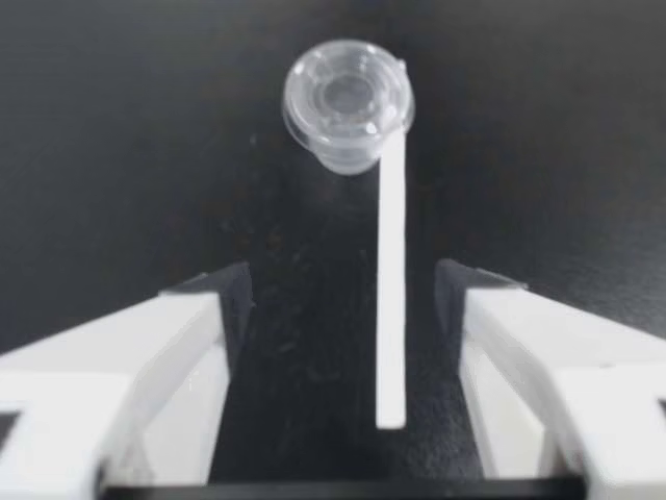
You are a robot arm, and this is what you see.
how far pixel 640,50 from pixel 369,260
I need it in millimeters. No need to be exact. approx. 135 millimeters
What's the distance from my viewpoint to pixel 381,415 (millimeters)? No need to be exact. approx. 200 millimeters
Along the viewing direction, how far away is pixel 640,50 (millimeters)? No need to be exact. approx. 253 millimeters
